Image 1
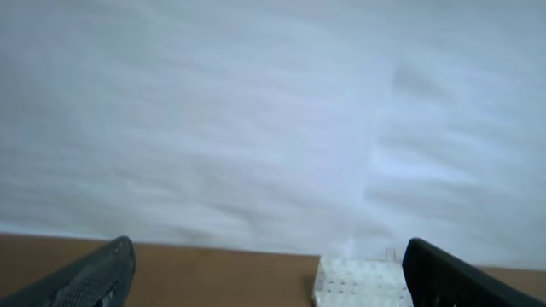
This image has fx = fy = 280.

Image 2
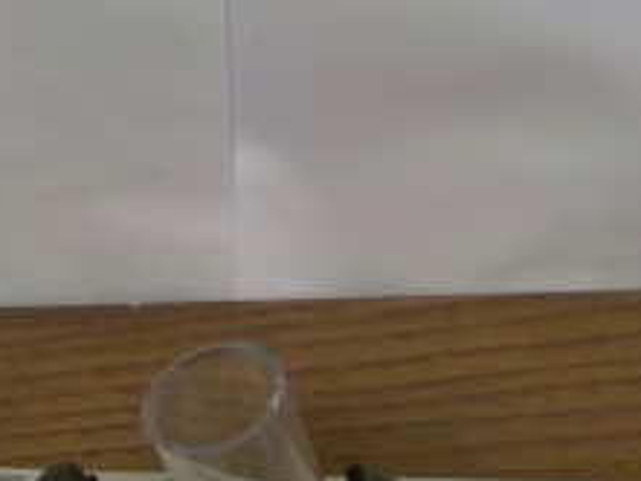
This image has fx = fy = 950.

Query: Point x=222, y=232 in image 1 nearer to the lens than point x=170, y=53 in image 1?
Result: No
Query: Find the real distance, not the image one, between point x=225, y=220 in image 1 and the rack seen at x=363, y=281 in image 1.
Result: About 30.8cm
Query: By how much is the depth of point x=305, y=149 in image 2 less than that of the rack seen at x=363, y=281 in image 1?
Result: 19.6cm
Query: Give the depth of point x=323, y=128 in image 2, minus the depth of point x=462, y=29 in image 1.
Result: -26.6cm
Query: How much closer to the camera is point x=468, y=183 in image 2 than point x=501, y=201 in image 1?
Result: 37.1cm
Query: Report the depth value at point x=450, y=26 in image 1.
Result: About 53.1cm
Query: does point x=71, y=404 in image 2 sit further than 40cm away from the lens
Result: No
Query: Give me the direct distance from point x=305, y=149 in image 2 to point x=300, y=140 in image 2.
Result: About 0.4cm
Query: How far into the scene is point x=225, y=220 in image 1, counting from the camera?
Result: About 62.5cm
